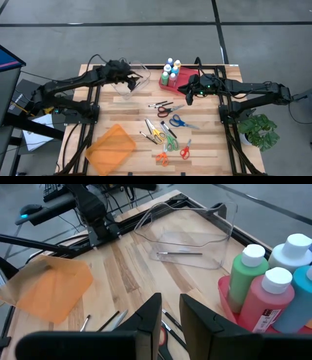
The Euclidean distance from point [187, 321] to the thin brush at [180, 253] measures 0.42 m.
The thin brush at [180, 253] is at a depth of 0.49 m.
From the viewpoint of this photo, point [187, 321] is 0.09 m away.
Point [135, 320] lies at roughly 0.07 m from the camera.
